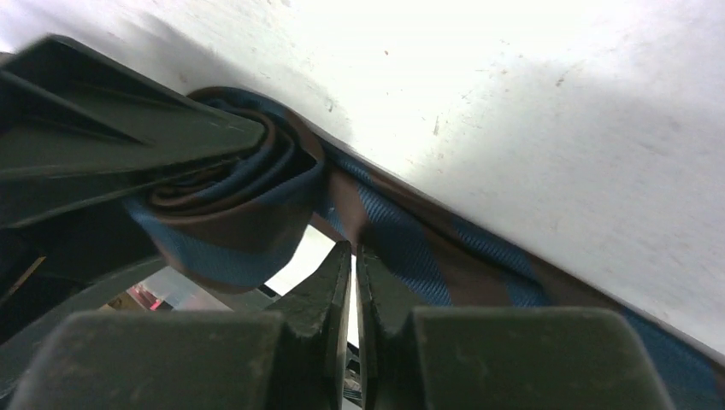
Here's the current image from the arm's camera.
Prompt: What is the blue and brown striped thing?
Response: A partly rolled piece of fabric

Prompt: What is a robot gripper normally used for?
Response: It is used to grasp, hold and move objects.

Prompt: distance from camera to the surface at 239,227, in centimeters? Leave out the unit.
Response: 12.7

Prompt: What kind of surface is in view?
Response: A white, slightly marked flat surface

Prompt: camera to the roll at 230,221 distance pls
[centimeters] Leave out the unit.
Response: 12.3

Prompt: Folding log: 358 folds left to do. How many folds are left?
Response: There are 358 folds left to do.

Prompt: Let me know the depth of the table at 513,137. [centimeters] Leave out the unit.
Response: 10.0

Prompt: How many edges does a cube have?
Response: A cube has 12 edges.

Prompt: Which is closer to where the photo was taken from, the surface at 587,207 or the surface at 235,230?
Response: surface at 587,207

